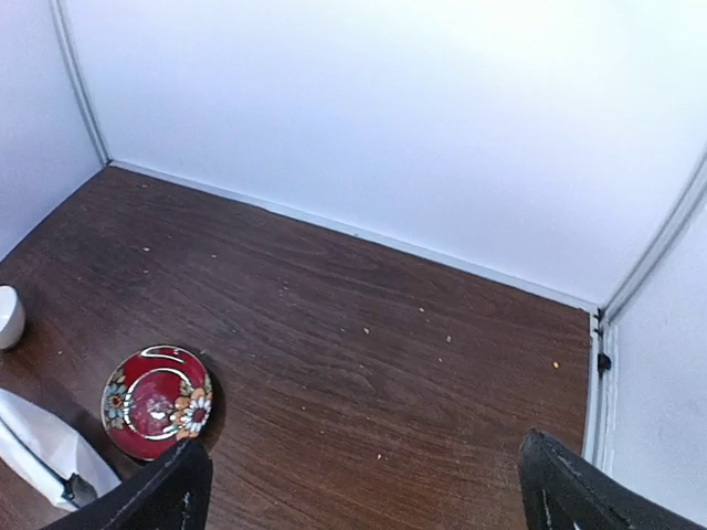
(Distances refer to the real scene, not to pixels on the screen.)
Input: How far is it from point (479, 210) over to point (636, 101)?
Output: roughly 10.7 inches
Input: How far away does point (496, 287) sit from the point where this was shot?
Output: roughly 21.7 inches
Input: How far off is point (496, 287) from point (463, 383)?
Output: roughly 6.9 inches
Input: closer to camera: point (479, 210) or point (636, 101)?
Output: point (636, 101)
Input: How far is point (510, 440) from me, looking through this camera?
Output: roughly 15.4 inches
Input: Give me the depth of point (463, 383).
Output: roughly 17.5 inches
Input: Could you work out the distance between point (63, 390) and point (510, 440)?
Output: roughly 23.9 inches
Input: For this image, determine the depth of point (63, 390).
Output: roughly 15.7 inches
